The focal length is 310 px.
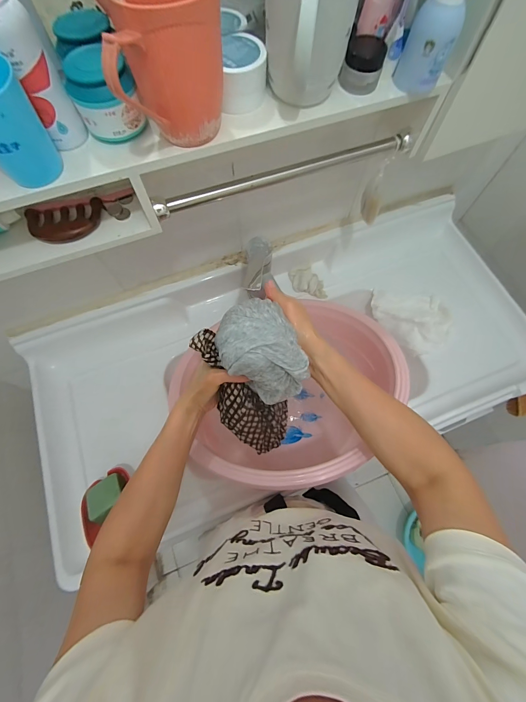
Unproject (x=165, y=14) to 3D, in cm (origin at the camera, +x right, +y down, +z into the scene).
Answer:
(-7.1, -24.3, 22.1)

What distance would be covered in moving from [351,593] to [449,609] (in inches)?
2.54

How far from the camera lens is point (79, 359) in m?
0.638

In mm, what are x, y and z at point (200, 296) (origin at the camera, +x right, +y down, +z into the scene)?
(-138, -120, 681)

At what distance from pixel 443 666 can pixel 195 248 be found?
62.3cm

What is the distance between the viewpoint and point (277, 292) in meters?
0.422

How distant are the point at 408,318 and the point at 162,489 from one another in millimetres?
593

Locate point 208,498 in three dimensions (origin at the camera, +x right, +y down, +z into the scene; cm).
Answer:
(-10.2, 27.6, 57.1)

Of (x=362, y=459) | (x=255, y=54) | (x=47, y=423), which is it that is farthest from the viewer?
(x=47, y=423)

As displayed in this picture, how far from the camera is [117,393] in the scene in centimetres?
65.9

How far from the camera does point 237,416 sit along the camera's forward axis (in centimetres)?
39.2

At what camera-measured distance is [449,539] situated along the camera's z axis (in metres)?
0.243

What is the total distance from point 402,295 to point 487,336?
0.195 metres

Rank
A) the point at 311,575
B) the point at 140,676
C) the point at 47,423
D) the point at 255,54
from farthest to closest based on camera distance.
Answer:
the point at 47,423, the point at 255,54, the point at 311,575, the point at 140,676

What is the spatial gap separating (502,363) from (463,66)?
20.12 inches

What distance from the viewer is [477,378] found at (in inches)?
24.87

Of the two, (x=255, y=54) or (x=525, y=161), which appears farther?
(x=525, y=161)

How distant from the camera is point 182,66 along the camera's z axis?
25.0cm

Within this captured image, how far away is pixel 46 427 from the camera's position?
60.1cm

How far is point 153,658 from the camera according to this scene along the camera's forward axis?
21.6 centimetres

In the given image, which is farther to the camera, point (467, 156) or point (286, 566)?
point (467, 156)

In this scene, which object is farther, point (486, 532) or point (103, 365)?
point (103, 365)

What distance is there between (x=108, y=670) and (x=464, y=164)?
3.168 feet
